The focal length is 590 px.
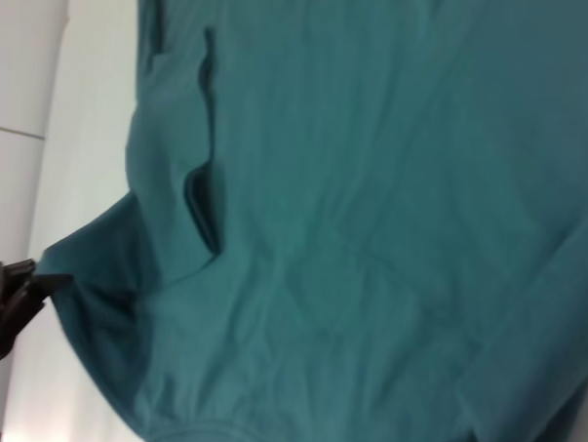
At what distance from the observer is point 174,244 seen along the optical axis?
0.423 meters

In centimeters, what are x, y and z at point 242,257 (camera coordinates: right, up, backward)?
(-3.1, -2.2, -35.6)

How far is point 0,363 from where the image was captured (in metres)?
0.778

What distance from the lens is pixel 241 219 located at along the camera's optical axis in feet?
1.195

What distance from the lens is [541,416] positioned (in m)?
0.194

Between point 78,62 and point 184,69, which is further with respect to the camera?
point 78,62

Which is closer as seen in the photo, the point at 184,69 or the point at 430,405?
the point at 430,405

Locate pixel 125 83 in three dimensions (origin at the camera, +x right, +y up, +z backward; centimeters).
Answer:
(-16.4, 13.4, -58.1)

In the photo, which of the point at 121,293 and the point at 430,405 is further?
the point at 121,293

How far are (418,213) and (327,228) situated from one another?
6.0 cm

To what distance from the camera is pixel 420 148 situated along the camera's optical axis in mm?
253

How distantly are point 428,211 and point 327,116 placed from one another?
0.091m

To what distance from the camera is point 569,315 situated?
0.191 m

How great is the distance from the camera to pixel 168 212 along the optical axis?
1.425 ft

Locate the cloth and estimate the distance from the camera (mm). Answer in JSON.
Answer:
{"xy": [374, 229], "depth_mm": 268}

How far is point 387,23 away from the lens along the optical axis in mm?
282

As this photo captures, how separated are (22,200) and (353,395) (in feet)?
2.239

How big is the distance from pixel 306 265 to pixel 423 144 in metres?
0.091
